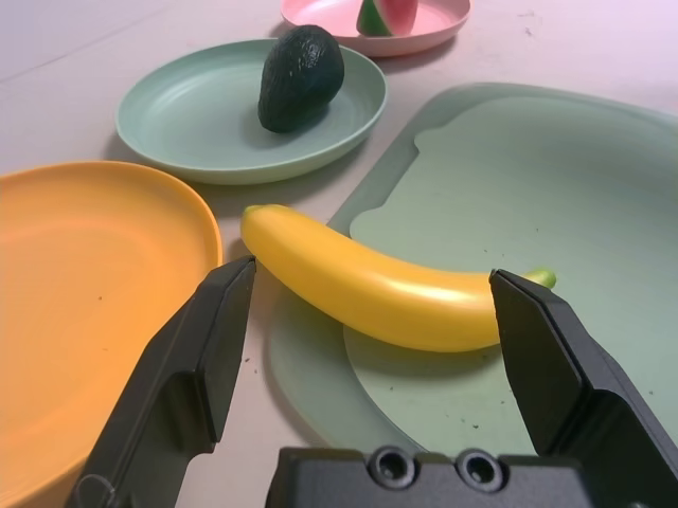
Between point column 418, row 168 and point column 424, row 44, the one more in the foreground is point column 418, row 168.
The camera is separated from point column 103, row 61 by 42.1 cm.
Of point column 343, row 169 and point column 52, row 401, the camera is farther from point column 343, row 169.
Point column 114, row 387 sits 18.0 cm from the camera.
From the viewpoint of this photo, point column 664, row 39 is 38.6 cm away.
The actual distance between point column 424, row 44 and point column 664, row 39 is close to 22.8 cm.
The direct distance between point column 418, row 168 and point column 114, row 387 works out to 21.1 cm.
The actual distance between point column 103, row 61 and point column 52, row 401 is close to 37.5 cm.
